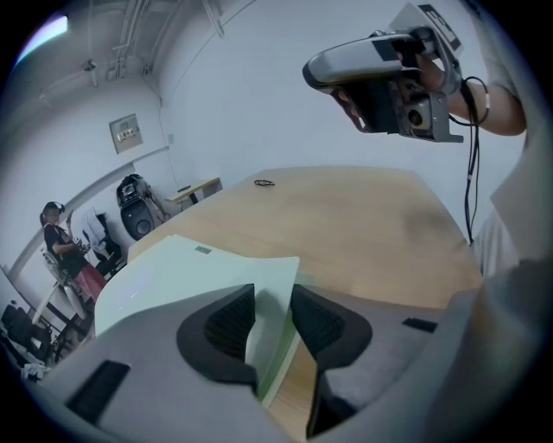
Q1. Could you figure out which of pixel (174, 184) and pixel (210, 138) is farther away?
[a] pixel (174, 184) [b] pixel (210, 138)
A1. a

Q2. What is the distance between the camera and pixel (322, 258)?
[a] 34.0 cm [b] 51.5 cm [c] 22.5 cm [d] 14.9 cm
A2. c

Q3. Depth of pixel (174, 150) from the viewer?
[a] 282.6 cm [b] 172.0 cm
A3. b

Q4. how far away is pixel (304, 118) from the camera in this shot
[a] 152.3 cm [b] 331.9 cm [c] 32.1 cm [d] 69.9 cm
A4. d

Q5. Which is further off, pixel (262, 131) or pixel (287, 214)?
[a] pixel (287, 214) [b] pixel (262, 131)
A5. b

